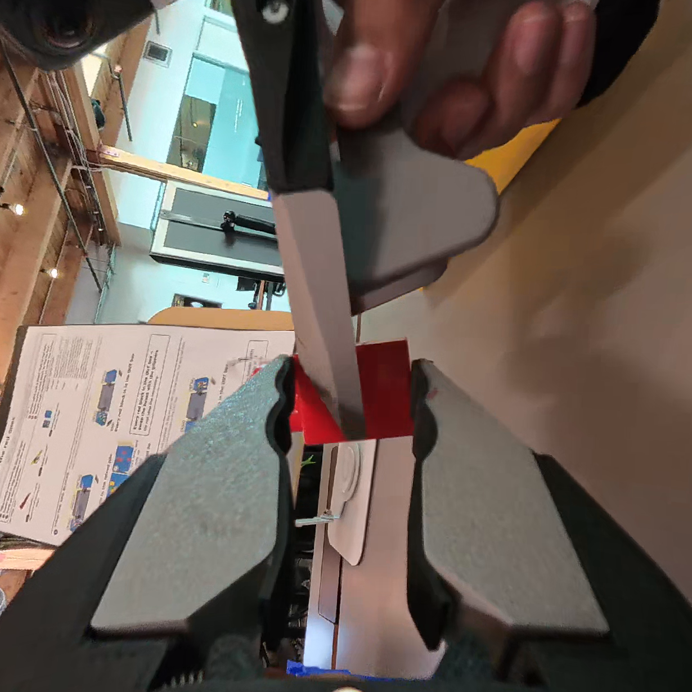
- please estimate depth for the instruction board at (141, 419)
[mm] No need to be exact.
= 546
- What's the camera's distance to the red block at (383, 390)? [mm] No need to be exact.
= 145
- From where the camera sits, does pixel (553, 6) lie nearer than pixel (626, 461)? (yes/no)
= yes
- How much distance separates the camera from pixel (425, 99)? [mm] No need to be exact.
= 147
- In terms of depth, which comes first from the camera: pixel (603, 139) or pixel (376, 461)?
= pixel (603, 139)
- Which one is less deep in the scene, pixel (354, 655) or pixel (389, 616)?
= pixel (389, 616)
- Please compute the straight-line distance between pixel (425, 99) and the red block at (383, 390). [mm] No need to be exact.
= 88
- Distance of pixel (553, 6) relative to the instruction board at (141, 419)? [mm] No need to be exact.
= 543
